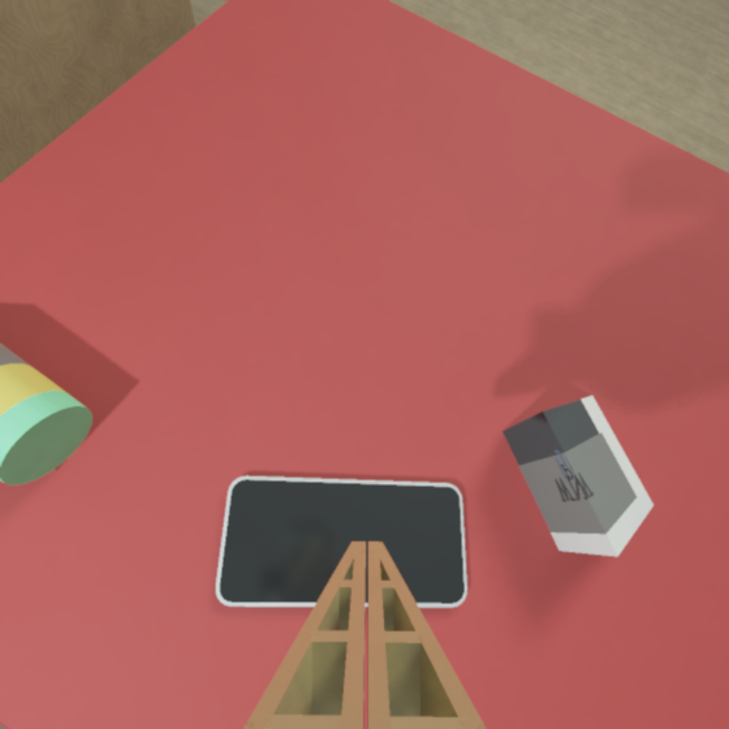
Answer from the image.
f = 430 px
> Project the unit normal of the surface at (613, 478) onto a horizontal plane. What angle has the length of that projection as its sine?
35 degrees.
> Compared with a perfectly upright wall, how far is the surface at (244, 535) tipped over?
90 degrees.
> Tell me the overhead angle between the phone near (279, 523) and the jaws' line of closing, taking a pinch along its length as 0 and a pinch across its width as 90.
1 degree.
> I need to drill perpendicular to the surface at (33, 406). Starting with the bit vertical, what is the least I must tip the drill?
31 degrees.
